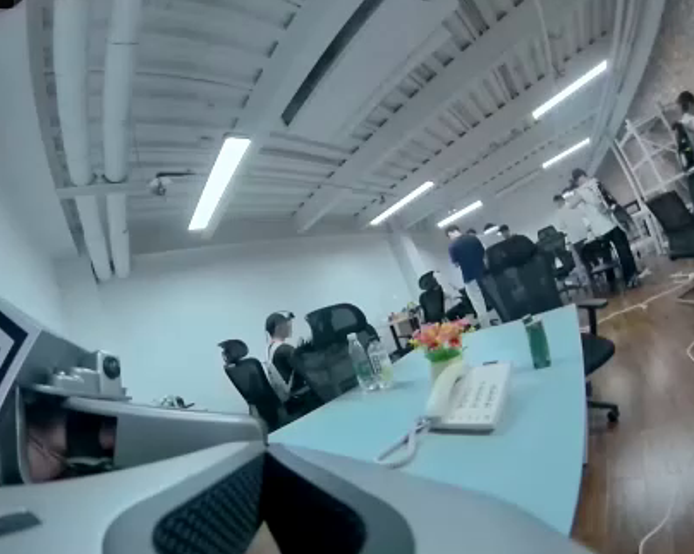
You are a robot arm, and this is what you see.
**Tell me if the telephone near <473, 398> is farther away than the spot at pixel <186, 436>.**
yes

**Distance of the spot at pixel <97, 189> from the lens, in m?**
1.195 m from the camera.

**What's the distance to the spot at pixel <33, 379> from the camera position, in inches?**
Close to 2.3 in.

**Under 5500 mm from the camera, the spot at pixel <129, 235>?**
yes

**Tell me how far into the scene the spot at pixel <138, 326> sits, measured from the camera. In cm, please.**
Looks like 223.2 cm.

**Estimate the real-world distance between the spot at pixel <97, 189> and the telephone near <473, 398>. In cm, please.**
~218.7 cm

